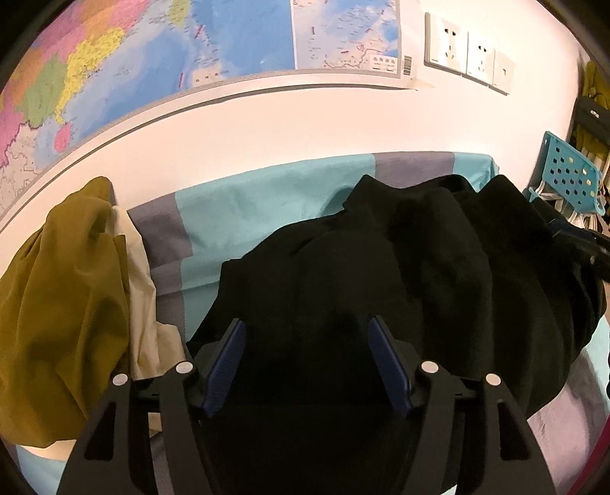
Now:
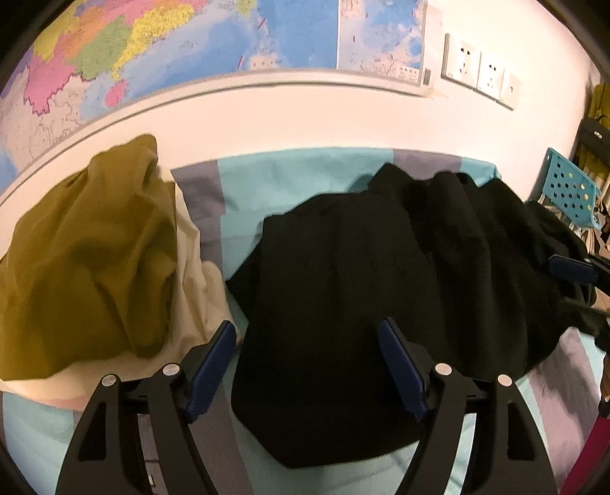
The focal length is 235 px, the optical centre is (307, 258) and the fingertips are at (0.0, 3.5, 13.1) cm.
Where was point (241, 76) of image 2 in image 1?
[186, 96]
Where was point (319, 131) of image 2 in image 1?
[284, 145]
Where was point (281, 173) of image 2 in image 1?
[246, 199]
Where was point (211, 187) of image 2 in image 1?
[171, 224]
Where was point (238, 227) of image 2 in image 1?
[199, 273]
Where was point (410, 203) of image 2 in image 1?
[394, 227]
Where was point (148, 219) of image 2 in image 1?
[88, 299]
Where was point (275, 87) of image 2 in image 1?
[226, 101]
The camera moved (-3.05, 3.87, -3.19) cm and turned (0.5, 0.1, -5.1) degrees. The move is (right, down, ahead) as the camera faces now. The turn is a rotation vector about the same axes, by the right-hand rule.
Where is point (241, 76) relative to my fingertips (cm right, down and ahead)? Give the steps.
In image 1: (186, 96)
Lens distortion: too large to triangulate
Depth by eye ≈ 20.0 cm
Right of the camera ≈ -7.4 cm
Down from the camera ≈ -20.7 cm
From the fingertips = (right, down, depth) - fingertips = (-7.4, -20.7, 20.0) - (0.0, 3.5, 13.1) = (-7.4, -24.2, 6.9) cm
Would the fingertips close on that exact spot? no
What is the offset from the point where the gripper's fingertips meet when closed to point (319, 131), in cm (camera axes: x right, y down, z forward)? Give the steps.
In image 1: (284, 145)
Lens distortion: too large to triangulate
Depth by eye ≈ 27.5 cm
Right of the camera ≈ 1.6 cm
Down from the camera ≈ -16.5 cm
From the fingertips = (right, down, depth) - fingertips = (1.6, -16.5, 27.5) - (0.0, 3.5, 13.1) = (1.6, -20.0, 14.4) cm
Would the fingertips close on that exact spot? no
